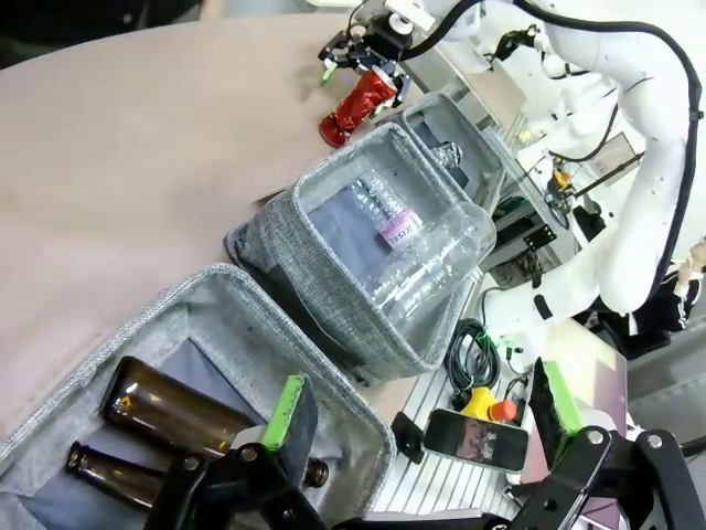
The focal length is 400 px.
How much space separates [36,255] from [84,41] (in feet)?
1.191

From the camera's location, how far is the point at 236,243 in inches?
15.39

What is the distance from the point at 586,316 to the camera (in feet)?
7.778

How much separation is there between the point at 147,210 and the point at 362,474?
31.7 centimetres

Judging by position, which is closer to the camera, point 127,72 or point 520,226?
point 127,72

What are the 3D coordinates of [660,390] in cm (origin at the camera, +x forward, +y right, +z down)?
(235.2, 237.8, 92.4)

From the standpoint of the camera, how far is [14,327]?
23.0 cm

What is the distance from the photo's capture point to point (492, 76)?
6.689 ft

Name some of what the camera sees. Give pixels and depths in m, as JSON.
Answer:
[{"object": "red can", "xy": [356, 104], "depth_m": 0.536}]

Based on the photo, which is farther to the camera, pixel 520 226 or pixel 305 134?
pixel 520 226

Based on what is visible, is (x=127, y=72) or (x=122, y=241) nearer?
(x=122, y=241)

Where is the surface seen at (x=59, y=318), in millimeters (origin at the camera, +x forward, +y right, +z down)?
(260, -236, 38)

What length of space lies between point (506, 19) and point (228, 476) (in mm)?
2916

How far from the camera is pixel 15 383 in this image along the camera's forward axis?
21.6cm

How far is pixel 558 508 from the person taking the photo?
0.066 metres

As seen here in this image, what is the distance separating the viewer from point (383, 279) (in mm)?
451

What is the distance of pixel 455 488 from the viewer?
633mm

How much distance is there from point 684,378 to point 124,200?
3.397 m
